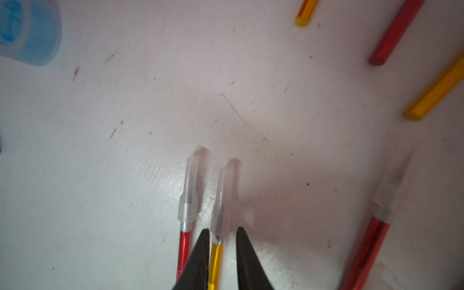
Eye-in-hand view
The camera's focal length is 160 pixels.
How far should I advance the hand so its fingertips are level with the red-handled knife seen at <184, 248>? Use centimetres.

0.9 centimetres

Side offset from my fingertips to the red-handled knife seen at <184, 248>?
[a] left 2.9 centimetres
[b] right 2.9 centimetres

a

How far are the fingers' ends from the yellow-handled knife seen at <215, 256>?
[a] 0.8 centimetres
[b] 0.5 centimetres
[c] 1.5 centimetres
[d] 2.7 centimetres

d

